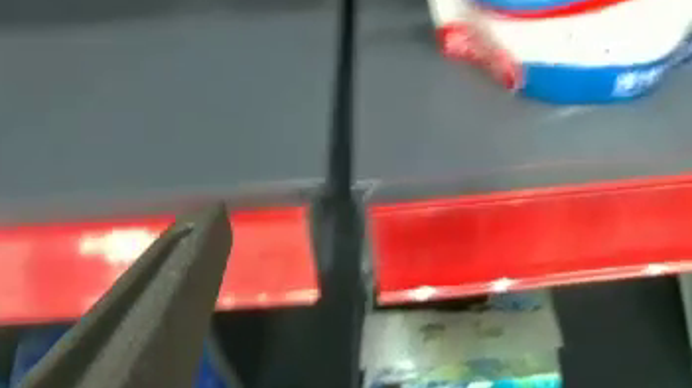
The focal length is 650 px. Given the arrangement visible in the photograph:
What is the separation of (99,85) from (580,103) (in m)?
0.219

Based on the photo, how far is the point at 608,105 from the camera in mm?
260

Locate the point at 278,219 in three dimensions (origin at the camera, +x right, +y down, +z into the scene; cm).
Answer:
(-2.5, 1.0, 25.0)

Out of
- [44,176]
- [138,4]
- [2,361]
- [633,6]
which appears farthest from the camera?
[2,361]

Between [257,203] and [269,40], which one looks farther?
[269,40]

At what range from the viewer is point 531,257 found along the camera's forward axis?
0.248 m

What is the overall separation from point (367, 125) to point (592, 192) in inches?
3.76

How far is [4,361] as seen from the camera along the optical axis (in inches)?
23.83

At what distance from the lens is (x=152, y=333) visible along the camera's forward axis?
93 millimetres

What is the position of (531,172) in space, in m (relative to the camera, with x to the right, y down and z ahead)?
(0.072, -0.008, 0.243)

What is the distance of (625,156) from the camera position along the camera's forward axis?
24.0 cm

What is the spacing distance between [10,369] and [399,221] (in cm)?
50.9

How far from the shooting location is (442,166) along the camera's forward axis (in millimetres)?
251

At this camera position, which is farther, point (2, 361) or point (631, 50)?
point (2, 361)

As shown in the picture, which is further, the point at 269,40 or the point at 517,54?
the point at 269,40

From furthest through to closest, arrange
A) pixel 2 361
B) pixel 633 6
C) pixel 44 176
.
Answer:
pixel 2 361, pixel 44 176, pixel 633 6

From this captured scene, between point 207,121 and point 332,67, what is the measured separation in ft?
0.198

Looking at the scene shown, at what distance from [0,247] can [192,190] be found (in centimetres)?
7.7

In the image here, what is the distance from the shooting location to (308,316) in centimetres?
67.8

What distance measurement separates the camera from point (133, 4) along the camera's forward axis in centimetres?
36.7

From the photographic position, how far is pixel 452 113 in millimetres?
270

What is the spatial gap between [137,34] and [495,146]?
197 mm

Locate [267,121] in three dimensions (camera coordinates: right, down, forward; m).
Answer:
(-0.032, -0.030, 0.284)
